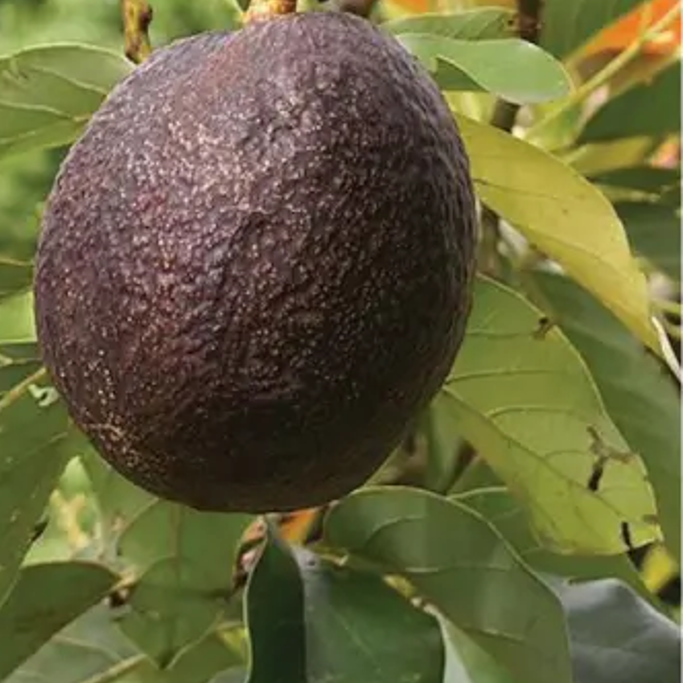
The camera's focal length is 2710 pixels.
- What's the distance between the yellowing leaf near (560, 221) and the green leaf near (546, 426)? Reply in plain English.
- It comes to 6.1 centimetres.
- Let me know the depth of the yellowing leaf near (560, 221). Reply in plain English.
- 61.5 centimetres.
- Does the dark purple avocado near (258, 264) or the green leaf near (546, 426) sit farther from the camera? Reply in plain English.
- It would be the green leaf.
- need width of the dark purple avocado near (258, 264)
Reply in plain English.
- Approximately 8.6 centimetres.
